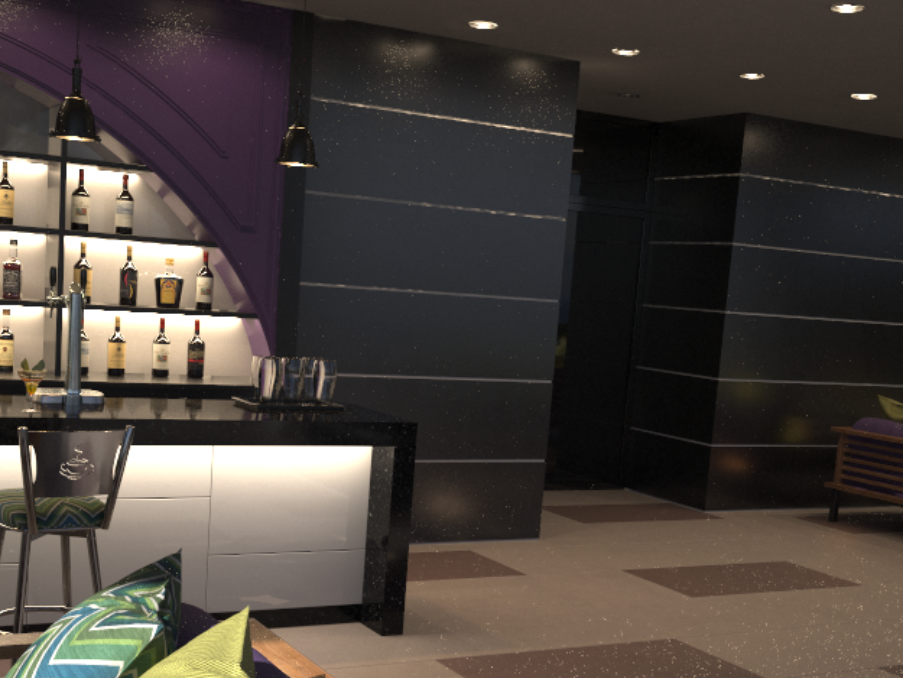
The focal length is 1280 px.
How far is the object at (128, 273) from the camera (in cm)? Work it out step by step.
Edges: (130, 247), (127, 307)
Physical size ≈ 29.4 cm
Size in the image = sqrt((130 - 127)^2 + (307 - 247)^2) = 60 px
Distance = focal length * physical size / size in the image = 1280 * 29.4 / 60 = 627.2 cm
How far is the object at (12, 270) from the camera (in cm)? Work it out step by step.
Edges: (12, 239), (11, 300)
Physical size ≈ 29.0 cm
Size in the image = sqrt((12 - 11)^2 + (300 - 239)^2) = 61 px
Distance = focal length * physical size / size in the image = 1280 * 29.0 / 61 = 608.5 cm
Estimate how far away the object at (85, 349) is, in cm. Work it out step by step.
Edges: (85, 330), (85, 375)
Physical size ≈ 22.2 cm
Size in the image = 375 - 330 = 45 px
Distance = focal length * physical size / size in the image = 1280 * 22.2 / 45 = 631.5 cm
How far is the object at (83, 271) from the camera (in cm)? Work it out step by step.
Edges: (86, 244), (86, 305)
Physical size ≈ 30.0 cm
Size in the image = 305 - 244 = 61 px
Distance = focal length * physical size / size in the image = 1280 * 30.0 / 61 = 629.5 cm
